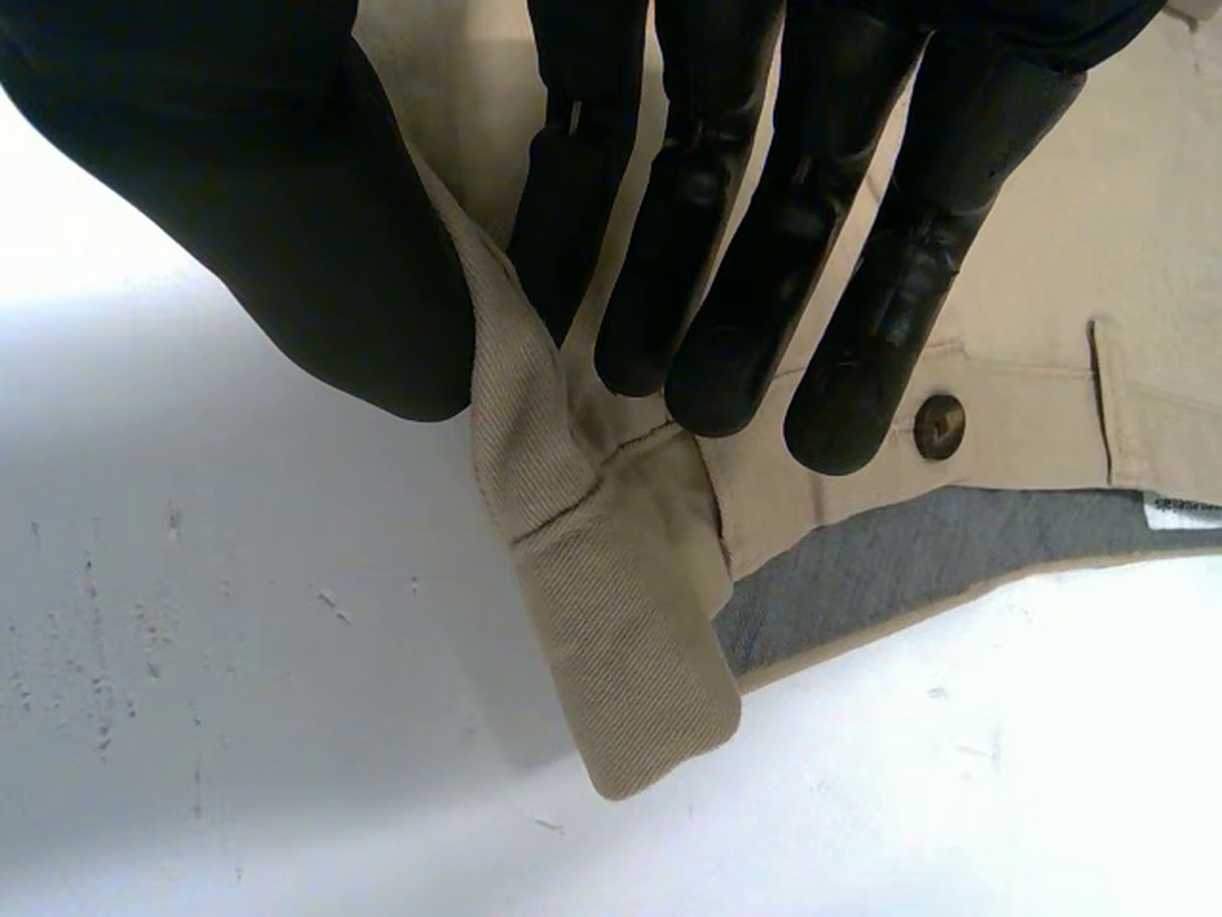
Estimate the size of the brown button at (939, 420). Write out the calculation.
Real span ≈ 1.9 cm
Edge pixels: (939, 394), (939, 459)
Span in the image = 459 − 394 = 65 px
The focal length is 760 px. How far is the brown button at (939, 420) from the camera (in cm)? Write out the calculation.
Depth = focal length × real span ÷ span in the image = 760 × 1.9 ÷ 65 = 22.2 cm
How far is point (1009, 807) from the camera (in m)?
0.21
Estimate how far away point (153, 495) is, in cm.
13.8
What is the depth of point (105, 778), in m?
0.13
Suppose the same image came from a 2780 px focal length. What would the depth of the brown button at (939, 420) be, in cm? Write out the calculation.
Depth = focal length × real span ÷ span in the image = 2780 × 1.9 ÷ 65 = 81.3 cm
